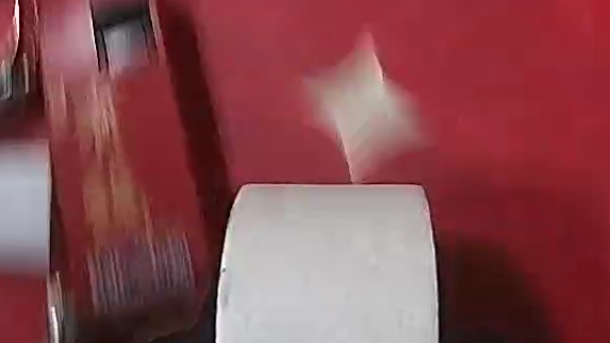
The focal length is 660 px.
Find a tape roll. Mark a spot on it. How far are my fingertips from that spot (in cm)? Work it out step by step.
Where the fingertips would meet: pixel (332, 294), depth: about 12.9 cm
Tape roll: pixel (328, 276), depth: about 8.6 cm
Ahead = object depth - fingertip depth = 8.6 - 12.9 = -4.3 cm
Right of the fingertips: about -0.1 cm
Down from the fingertips: about -1.5 cm
Distance = sqrt(ahead^2 + right^2 + down^2) = sqrt((-4.3)^2 + (-0.1)^2 + (-1.5)^2) = 4.6 cm
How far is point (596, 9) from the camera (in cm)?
13.4
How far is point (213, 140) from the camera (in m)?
0.142
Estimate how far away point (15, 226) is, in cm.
13.5
